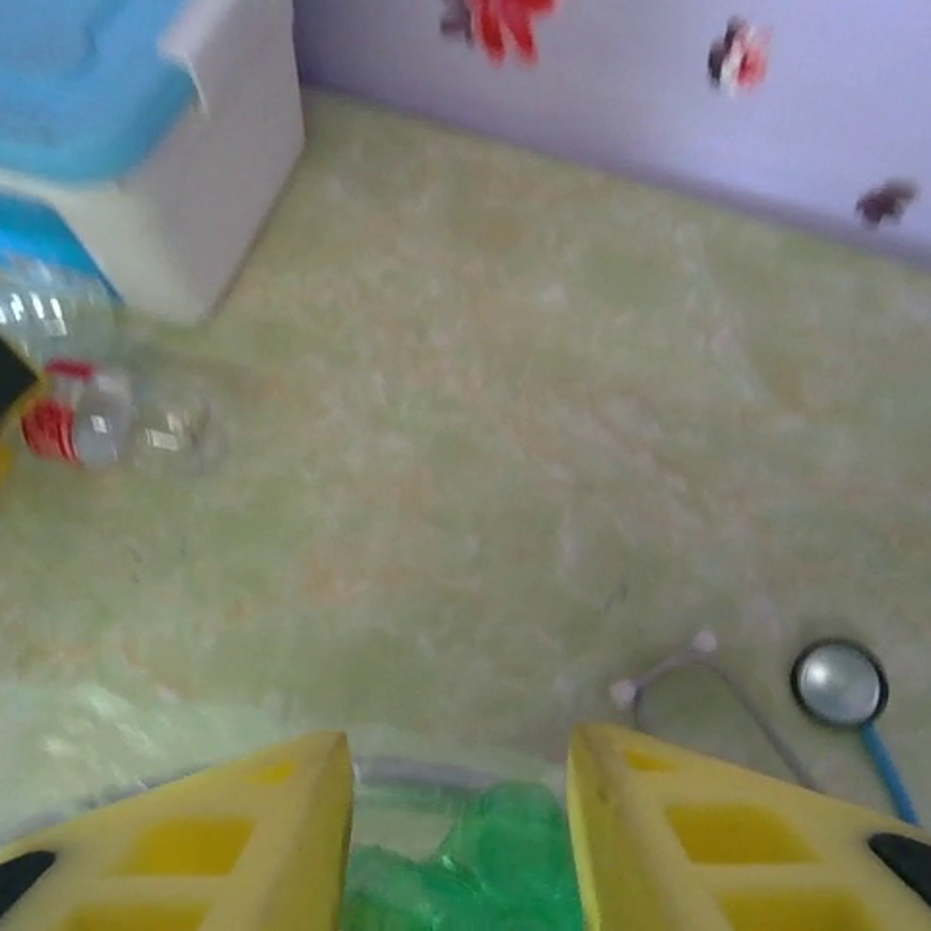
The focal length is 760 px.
If I wanted my jaws lined up with the stethoscope at [838, 683], how far would I slide sideways in cm?
=> 20.3cm right
gripper to the red label at [49, 421]: go left or go right?
=> Left
how far in front of the tool tip is the red label at [49, 421], along the approach
Give it in cm.
=> Approximately 32.1cm
How far ahead of the fingertips, along the gripper's axis, is the stethoscope at [838, 683] in cm?
=> Approximately 23.8cm
